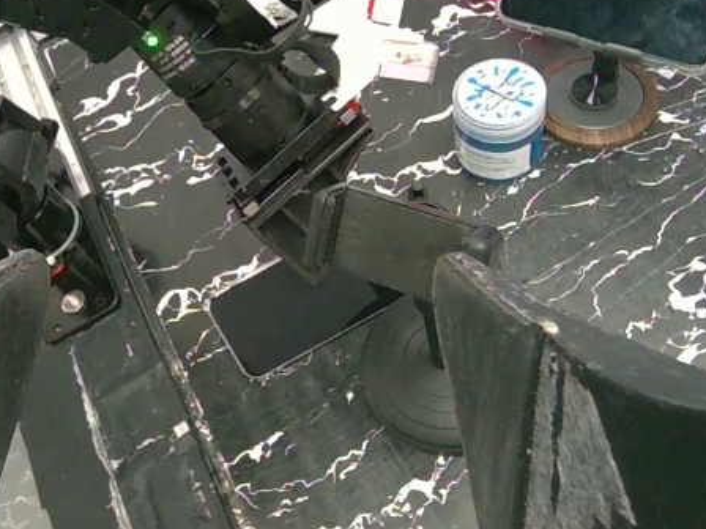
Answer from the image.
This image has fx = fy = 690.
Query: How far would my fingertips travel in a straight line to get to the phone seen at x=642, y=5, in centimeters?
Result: I'd put it at 42.7 cm.
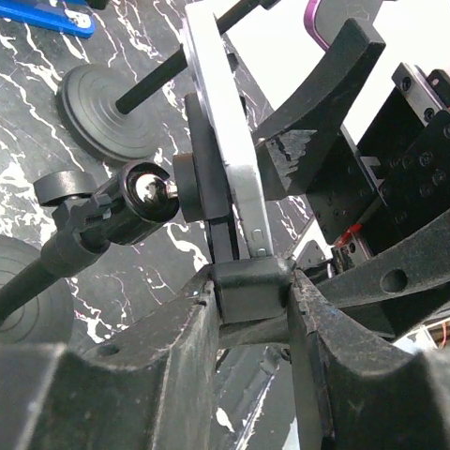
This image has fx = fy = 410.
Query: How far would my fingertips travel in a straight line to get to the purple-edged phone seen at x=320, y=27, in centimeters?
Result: I'd put it at 19.0 cm.
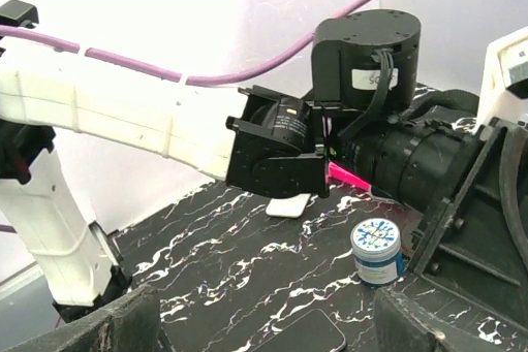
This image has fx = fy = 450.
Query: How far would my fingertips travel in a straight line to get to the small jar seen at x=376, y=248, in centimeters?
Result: I'd put it at 44.1 cm.
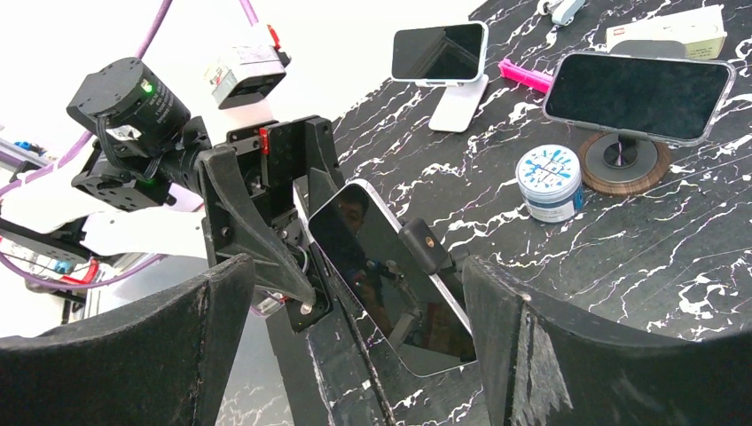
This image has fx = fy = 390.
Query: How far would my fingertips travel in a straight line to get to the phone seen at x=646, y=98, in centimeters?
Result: I'd put it at 36.6 cm.
